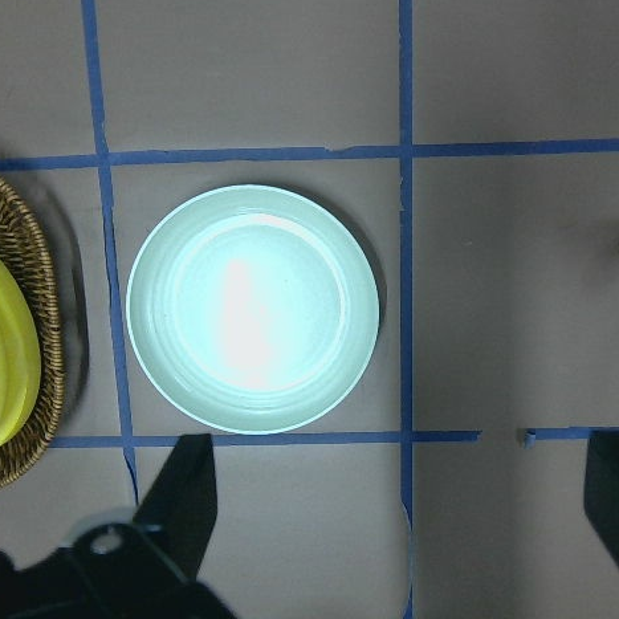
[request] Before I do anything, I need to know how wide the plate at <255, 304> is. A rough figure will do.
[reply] 20cm.
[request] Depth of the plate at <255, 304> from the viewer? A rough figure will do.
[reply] 50cm.
